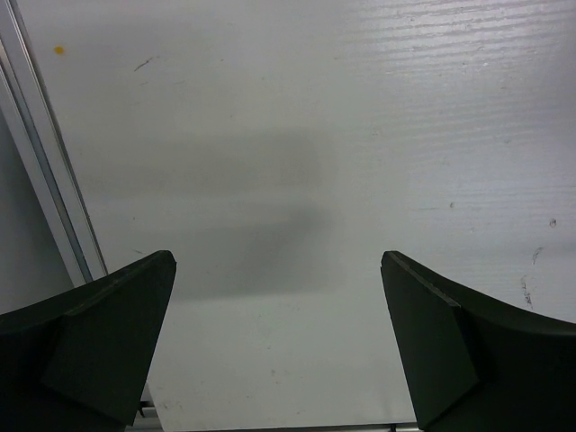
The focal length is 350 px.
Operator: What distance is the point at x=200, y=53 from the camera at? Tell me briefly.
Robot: The camera is separated from the point at x=200, y=53 by 16.2 centimetres.
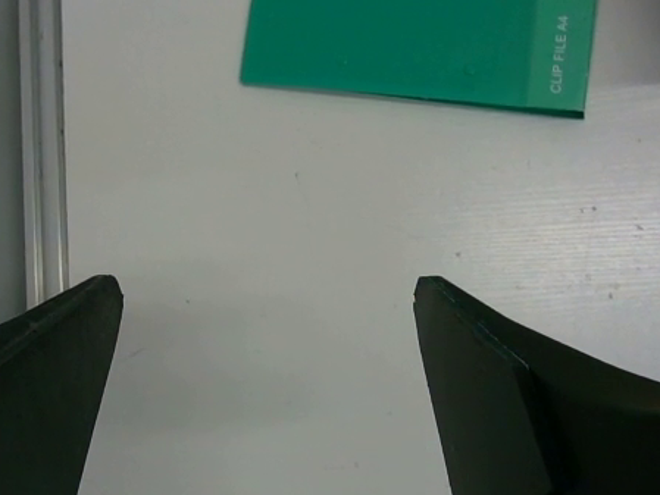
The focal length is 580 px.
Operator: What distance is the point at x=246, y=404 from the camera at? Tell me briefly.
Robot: The camera is separated from the point at x=246, y=404 by 40.3 centimetres.
